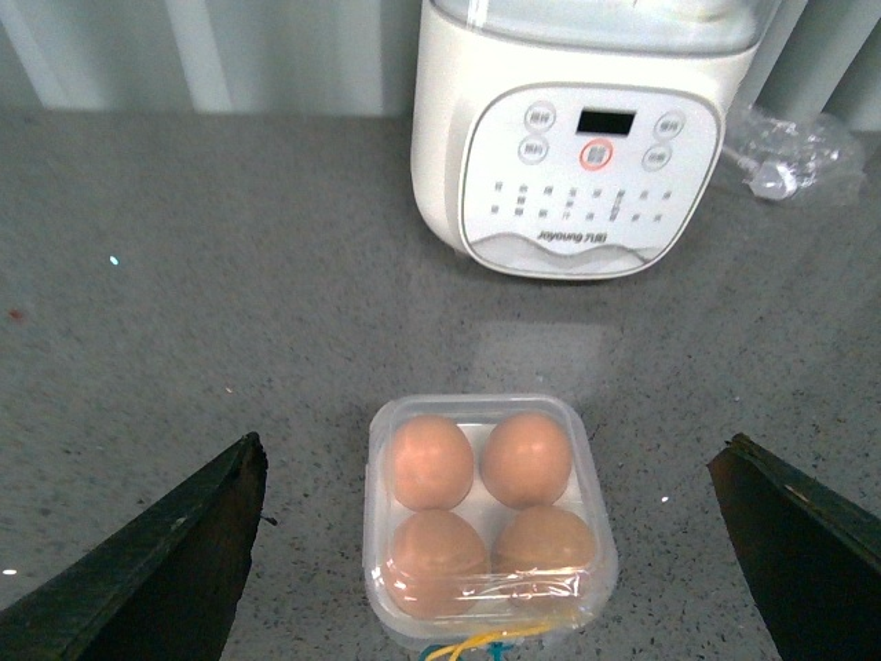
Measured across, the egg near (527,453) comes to 3.9cm.
